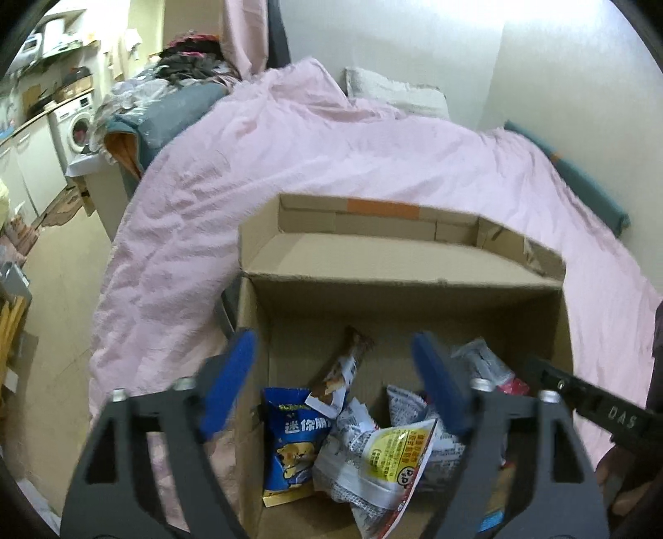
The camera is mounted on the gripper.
Operator: what depth is pixel (507, 181) at
(1) 304 mm
(2) 141 mm
(3) 66 mm
(4) 654 mm
Robot: 4
Operator: Roughly how much farther back than pixel (262, 244) is pixel (379, 91)?
(1) 899 mm
(2) 432 mm
Robot: 1
Operator: How far does pixel (164, 292) lie from the point of view of this shot?
(1) 262 mm
(2) 126 mm
Robot: 1
Operator: Please estimate how far pixel (291, 135) lies from pixel (164, 292).
(1) 840 mm
(2) 488 mm
Robot: 2
Operator: distance camera pixel (291, 135)
(1) 575 mm
(2) 330 mm
Robot: 1
